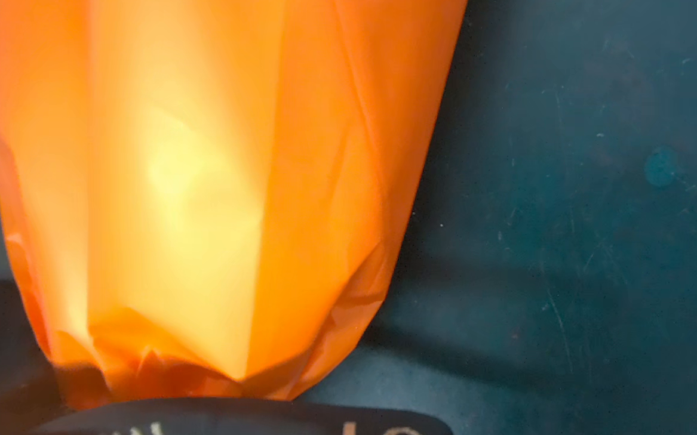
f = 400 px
Input: Check whether the distance from the camera to the spot at pixel [38, 182] is below 0.1 meters. (Y/N)
Output: N.
Input: Say how far the spot at pixel [38, 182] is from the spot at pixel [349, 51].
Output: About 0.096 meters.
Input: At what distance from the camera does the spot at pixel [578, 77] appear?
Output: About 0.158 meters.
Input: Does the spot at pixel [475, 242] lie farther from the camera than the spot at pixel [138, 56]? (Y/N)
Output: Y.
Input: Please tell me the depth of the spot at pixel [367, 260] as seen from the camera.
Output: About 0.131 meters.
